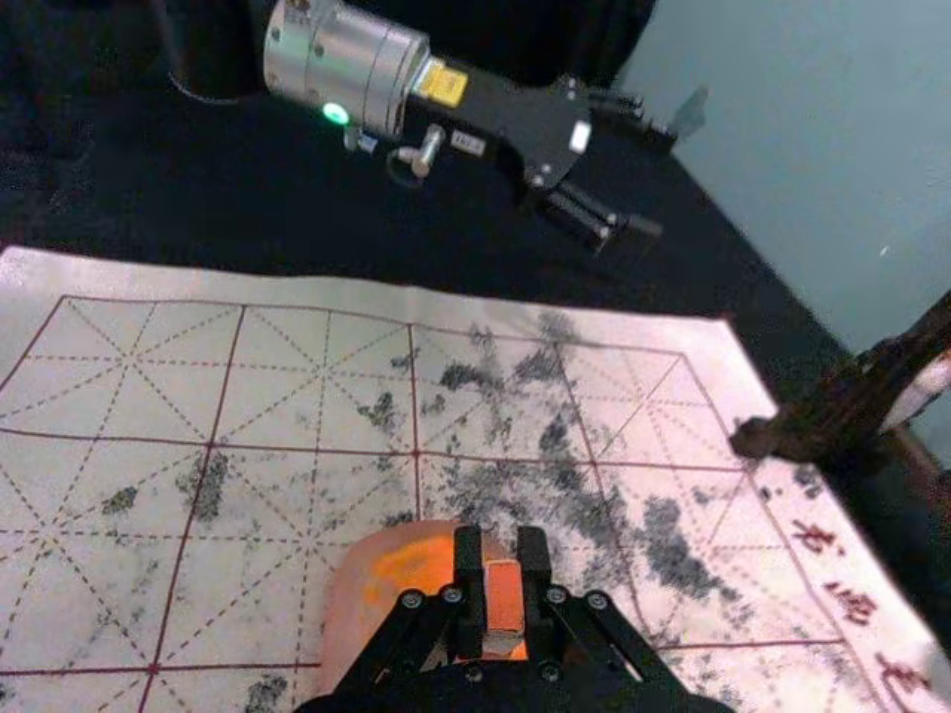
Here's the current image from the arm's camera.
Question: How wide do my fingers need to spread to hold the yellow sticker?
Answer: 2.2 centimeters

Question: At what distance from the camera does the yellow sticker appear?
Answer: 30.7 centimeters

